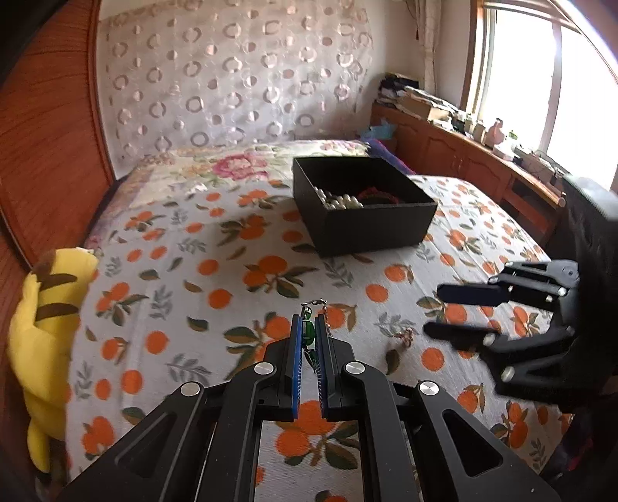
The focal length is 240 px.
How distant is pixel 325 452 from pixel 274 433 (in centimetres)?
3.4

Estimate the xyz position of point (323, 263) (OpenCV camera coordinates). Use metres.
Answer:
(0.014, 0.000, 0.227)

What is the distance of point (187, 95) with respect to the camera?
4.466 feet

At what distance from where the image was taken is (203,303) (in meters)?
0.185

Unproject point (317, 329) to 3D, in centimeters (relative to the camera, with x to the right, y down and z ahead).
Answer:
(0.4, 3.1, 10.8)

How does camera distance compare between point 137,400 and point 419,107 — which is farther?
point 419,107

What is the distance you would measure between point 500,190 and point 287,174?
1185 mm

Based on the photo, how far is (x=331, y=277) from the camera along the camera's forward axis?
215 mm

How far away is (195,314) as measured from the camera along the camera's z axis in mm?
177

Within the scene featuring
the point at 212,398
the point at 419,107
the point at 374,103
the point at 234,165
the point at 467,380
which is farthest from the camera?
the point at 374,103

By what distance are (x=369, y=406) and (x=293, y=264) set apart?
17.2cm

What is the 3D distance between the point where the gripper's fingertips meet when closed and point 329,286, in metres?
0.080

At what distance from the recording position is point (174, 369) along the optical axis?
141 millimetres

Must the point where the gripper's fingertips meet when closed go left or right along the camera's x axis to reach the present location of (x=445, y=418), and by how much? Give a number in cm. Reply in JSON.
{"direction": "right", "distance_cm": 4.4}

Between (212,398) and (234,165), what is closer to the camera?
(212,398)

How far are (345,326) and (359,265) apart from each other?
0.071m

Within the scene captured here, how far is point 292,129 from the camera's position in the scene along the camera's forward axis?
1.888 meters

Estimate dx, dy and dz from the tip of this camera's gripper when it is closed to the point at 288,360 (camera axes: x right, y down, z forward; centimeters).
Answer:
(-0.7, 0.2, -4.6)

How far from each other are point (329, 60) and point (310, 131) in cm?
71.6

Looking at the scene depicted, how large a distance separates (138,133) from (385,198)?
214.1 centimetres

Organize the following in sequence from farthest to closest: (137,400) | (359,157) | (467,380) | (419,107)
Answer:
(419,107) > (359,157) > (467,380) > (137,400)

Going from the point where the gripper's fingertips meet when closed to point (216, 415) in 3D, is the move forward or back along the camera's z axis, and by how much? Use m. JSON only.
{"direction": "back", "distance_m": 0.066}

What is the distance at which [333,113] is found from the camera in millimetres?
1834

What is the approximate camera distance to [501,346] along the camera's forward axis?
97mm

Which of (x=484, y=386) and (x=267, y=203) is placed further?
(x=267, y=203)

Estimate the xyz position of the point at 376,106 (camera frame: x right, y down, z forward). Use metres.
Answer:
(0.636, -1.464, 1.818)

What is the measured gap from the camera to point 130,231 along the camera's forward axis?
24.9cm
